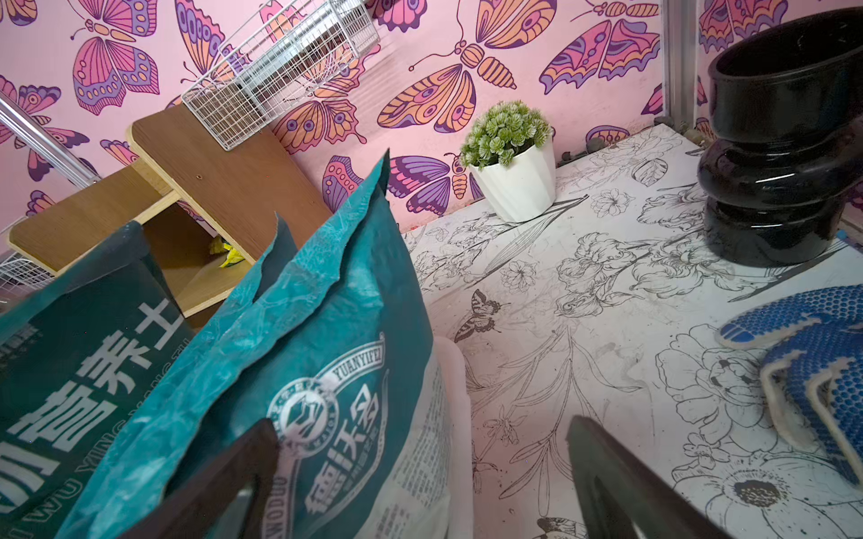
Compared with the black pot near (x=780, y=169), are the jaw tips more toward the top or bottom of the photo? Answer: Bottom.
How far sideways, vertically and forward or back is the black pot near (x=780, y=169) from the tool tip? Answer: Right by 0.294 metres, up by 0.042 metres, forward by 0.197 metres.
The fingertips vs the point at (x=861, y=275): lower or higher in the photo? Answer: Lower.
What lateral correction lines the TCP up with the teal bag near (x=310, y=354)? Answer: Left by 0.046 metres.
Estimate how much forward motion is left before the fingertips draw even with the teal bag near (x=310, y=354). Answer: ~0.029 metres.
